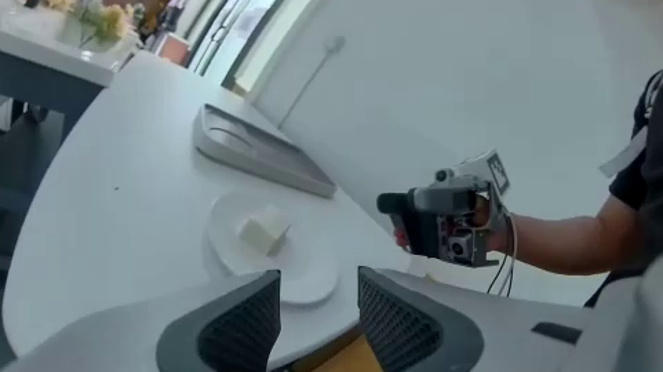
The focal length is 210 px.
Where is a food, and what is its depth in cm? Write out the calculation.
Position in the image: (265, 228)
Endpoints: (250, 217), (284, 240)
Size in pixels = √((284 − 250)² + (240 − 217)²) = 41 px
Physical size ≈ 4.5 cm
Distance = focal length × physical size ÷ size in pixels = 210 × 4.5 ÷ 41 = 23.0 cm
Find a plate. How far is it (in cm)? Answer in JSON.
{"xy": [305, 256], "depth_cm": 24.7}
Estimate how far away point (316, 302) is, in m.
0.195
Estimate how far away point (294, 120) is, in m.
1.014
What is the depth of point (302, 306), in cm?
18.3
